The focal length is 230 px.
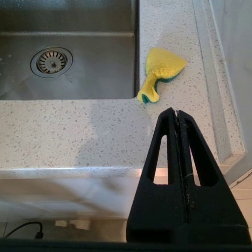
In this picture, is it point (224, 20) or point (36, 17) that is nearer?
point (224, 20)

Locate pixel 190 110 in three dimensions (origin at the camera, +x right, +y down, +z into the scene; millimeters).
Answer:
(94, -23, 320)

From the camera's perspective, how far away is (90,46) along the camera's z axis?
69.0cm

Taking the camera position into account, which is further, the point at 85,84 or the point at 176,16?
the point at 85,84

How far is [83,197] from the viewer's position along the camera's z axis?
42.1 cm

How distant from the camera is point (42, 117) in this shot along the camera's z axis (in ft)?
1.094

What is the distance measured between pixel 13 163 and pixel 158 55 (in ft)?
0.840

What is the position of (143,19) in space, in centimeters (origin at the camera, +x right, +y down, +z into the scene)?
(3.3, -19.2, 40.6)

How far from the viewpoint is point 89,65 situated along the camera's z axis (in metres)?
0.659

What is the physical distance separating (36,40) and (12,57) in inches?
3.40

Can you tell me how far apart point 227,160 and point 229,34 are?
0.166 metres

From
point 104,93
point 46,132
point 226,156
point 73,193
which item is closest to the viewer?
point 226,156

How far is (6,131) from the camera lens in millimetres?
327

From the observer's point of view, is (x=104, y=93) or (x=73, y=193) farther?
(x=104, y=93)

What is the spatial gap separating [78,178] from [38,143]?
0.069 m

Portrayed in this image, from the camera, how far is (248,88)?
236mm

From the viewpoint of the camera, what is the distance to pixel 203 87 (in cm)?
33.8

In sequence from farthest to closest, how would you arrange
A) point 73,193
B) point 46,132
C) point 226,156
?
1. point 73,193
2. point 46,132
3. point 226,156

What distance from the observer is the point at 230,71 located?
28.5 cm

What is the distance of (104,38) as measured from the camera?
0.699 meters

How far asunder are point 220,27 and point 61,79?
1.491 ft

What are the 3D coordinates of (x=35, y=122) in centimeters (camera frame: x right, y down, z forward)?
(-12.5, -0.5, 33.1)

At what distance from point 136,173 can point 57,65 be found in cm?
48.2
